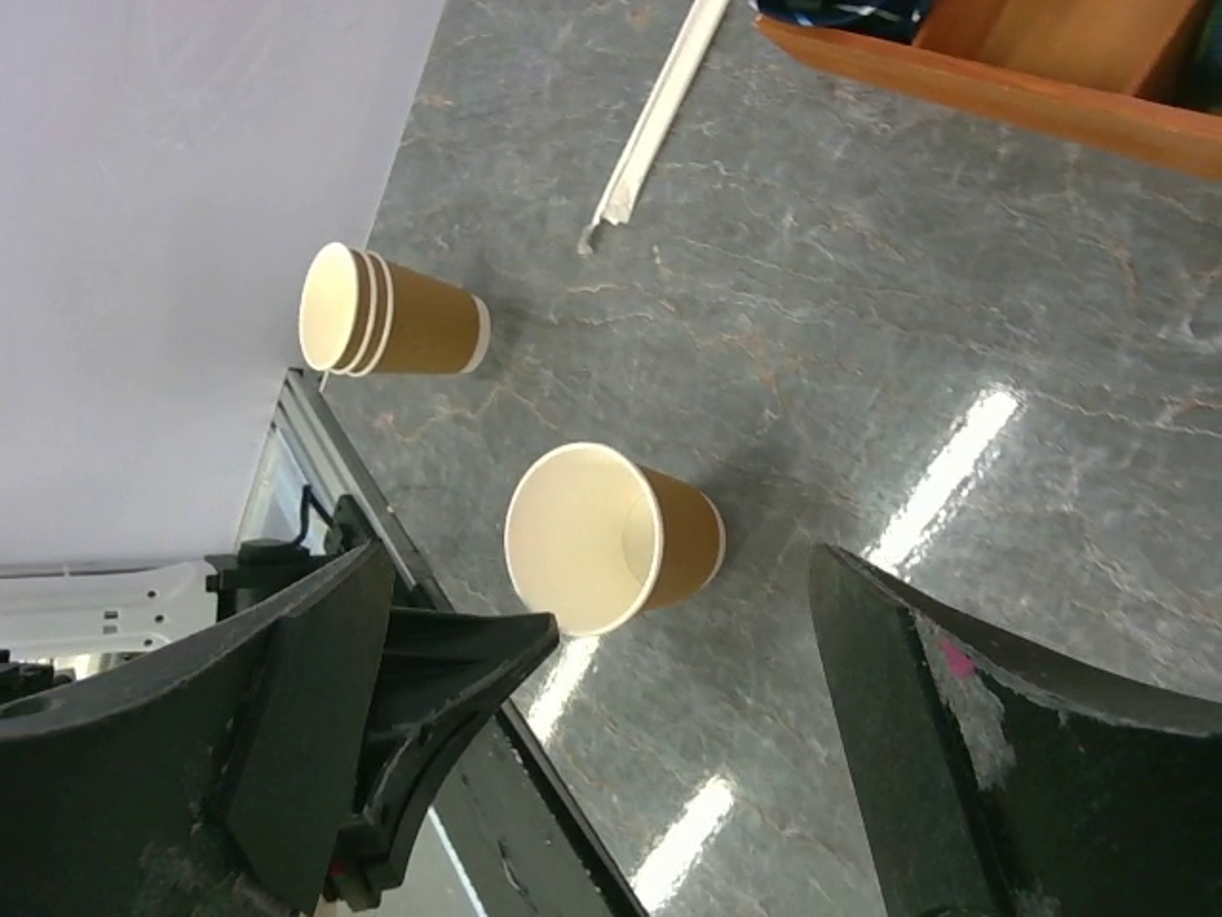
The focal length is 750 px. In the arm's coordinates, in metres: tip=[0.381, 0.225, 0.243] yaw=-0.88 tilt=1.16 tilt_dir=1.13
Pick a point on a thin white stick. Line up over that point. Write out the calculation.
Thin white stick: at (694, 52)
Spot straight below the gripper: (985, 552)
Error right in the picture ~ -0.136 m
Error up in the picture ~ 0.290 m
Picture right, in the arm's axes = (cos(yaw), sin(yaw)) = (cos(-0.88), sin(-0.88)) = (0.637, -0.771)
Picture up, in the arm's axes = (-sin(yaw), cos(yaw)) = (0.771, 0.637)
Move = error right * picture right + error up * picture up = -0.136 * (0.637, -0.771) + 0.290 * (0.771, 0.637) = (0.137, 0.290) m
Goal = tip + move = (0.381, 0.225) + (0.137, 0.290) = (0.518, 0.515) m
Length of the move = sqrt(0.137**2 + 0.290**2) = 0.321 m
Lined up already (within 0.02 m)? 0.321 >= 0.02, so no
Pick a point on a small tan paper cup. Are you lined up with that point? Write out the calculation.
Small tan paper cup: at (613, 539)
Spot straight below the gripper: (985, 552)
Error right in the picture ~ -0.168 m
Error up in the picture ~ 0.008 m
Picture right, in the arm's axes = (cos(yaw), sin(yaw)) = (cos(-0.88), sin(-0.88)) = (0.637, -0.771)
Picture up, in the arm's axes = (-sin(yaw), cos(yaw)) = (0.771, 0.637)
Move = error right * picture right + error up * picture up = -0.168 * (0.637, -0.771) + 0.008 * (0.771, 0.637) = (-0.101, 0.135) m
Goal = tip + move = (0.381, 0.225) + (-0.101, 0.135) = (0.280, 0.360) m
Length of the move = sqrt((-0.101)**2 + 0.135**2) = 0.169 m
Lined up (within 0.02 m)? 0.169 >= 0.02, so no
